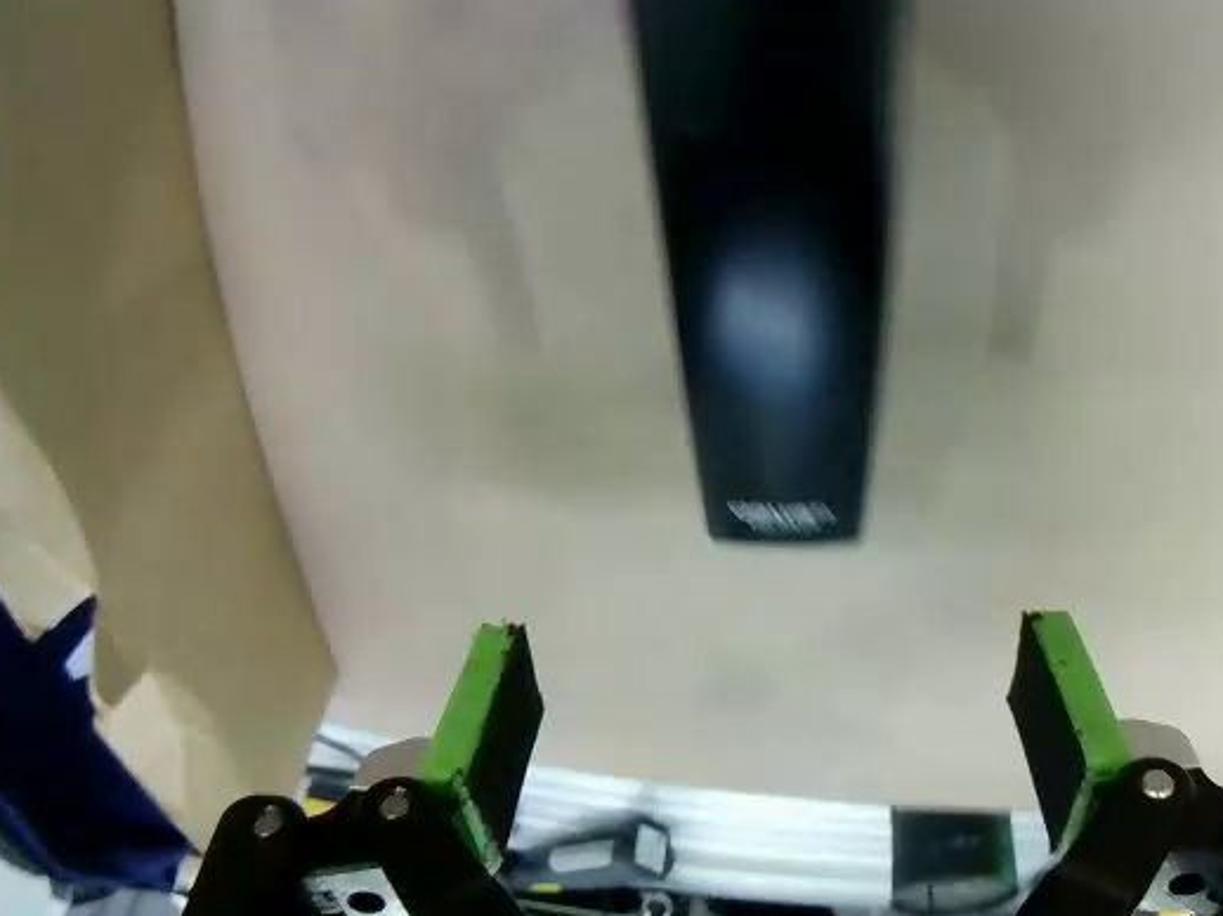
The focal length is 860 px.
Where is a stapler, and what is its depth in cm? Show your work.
Location: (766, 270)
Edge pixels: (655, 193), (888, 193)
Apparent size = 888 − 655 = 233 px
True size ≈ 2.6 cm
Depth = focal length × true size / apparent size = 860 × 2.6 / 233 = 9.6 cm
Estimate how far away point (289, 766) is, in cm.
21.2
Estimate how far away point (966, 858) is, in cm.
45.5
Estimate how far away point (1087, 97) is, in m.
0.12
